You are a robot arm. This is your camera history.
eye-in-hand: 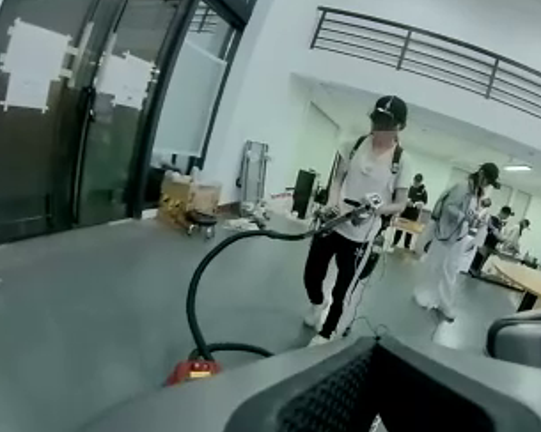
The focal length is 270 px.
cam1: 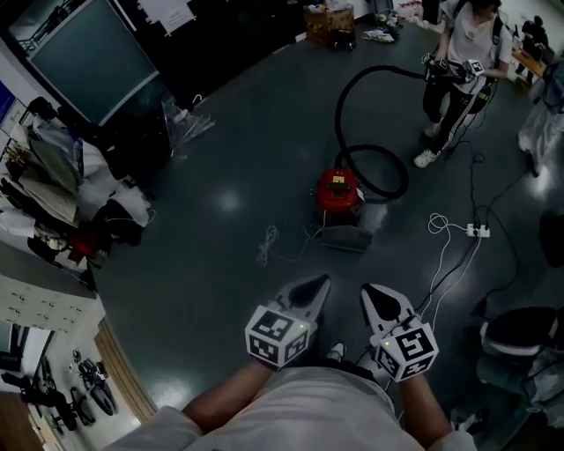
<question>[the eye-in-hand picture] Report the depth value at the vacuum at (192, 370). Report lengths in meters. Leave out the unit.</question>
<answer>0.8</answer>
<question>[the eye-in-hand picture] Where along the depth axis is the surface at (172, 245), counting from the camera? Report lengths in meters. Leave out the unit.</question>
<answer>2.7</answer>
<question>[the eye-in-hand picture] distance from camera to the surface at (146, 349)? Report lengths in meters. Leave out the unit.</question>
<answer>1.4</answer>
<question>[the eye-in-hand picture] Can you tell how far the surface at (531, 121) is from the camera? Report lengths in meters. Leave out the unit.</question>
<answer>2.7</answer>
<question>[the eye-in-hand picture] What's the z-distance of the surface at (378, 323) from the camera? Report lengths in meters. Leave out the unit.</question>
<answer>2.1</answer>
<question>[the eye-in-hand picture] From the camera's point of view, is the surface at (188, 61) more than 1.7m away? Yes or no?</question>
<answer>Yes</answer>
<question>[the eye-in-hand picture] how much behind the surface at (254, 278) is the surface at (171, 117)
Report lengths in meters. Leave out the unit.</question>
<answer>0.6</answer>
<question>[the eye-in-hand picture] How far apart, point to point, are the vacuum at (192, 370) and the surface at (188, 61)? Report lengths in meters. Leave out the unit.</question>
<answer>3.1</answer>
